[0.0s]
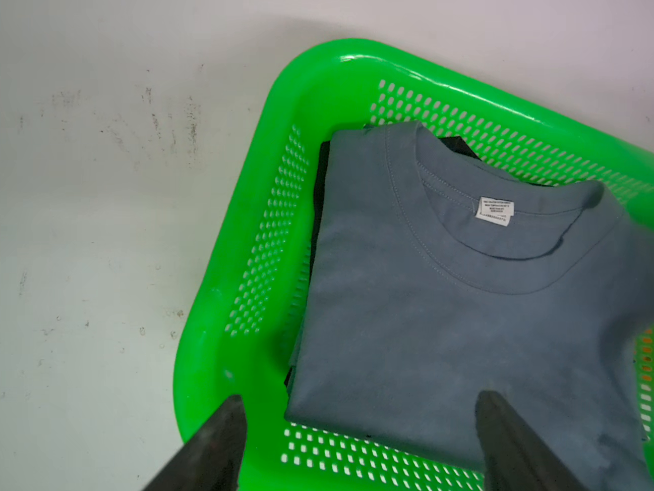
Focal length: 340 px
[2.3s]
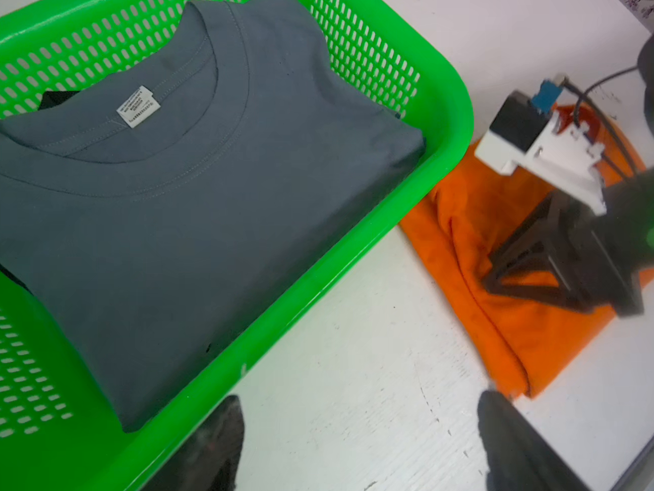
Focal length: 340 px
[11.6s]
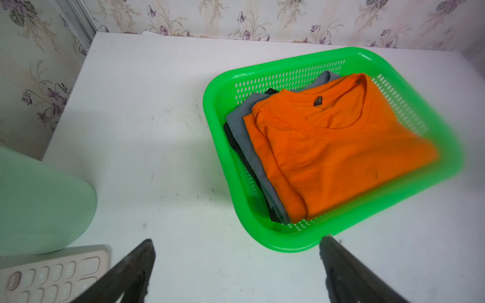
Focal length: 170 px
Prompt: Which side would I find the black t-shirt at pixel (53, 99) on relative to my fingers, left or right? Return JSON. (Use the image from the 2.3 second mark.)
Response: {"value": "left"}

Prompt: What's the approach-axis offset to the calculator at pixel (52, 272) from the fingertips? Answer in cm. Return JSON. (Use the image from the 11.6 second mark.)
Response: {"value_cm": 6.7}

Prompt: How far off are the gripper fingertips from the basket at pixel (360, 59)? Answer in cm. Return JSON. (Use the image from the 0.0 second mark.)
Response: {"value_cm": 19.7}

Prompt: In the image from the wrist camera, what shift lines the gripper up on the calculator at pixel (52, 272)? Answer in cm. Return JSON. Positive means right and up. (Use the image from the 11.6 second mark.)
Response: {"right_cm": -24.3, "up_cm": -14.5}

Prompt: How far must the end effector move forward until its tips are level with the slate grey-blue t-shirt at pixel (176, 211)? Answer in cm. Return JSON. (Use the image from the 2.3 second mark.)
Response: {"value_cm": 16.1}

